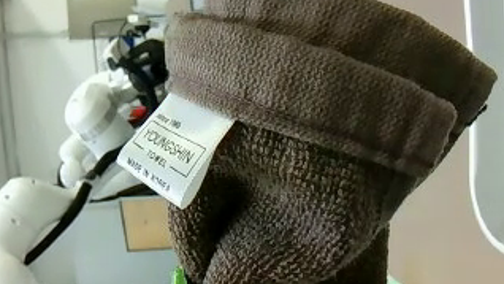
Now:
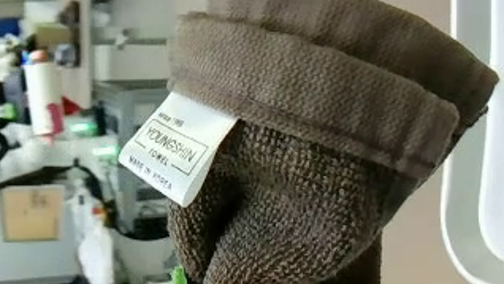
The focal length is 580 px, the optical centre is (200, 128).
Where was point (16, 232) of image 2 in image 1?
[138, 241]
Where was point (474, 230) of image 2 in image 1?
out of view
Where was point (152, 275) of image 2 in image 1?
hidden
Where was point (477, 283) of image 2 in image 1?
out of view
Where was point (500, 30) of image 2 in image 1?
out of view
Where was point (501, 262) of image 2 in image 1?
out of view
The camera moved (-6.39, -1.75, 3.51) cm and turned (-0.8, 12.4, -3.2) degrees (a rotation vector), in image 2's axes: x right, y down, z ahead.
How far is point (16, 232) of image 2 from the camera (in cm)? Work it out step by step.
Match in image 1: (138, 241)
Lens distortion: too large to triangulate
Depth by eye ≈ 326.1 cm
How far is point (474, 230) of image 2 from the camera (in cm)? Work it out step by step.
Match in image 1: out of view, so can't triangulate
Depth by eye ≈ 37.6 cm
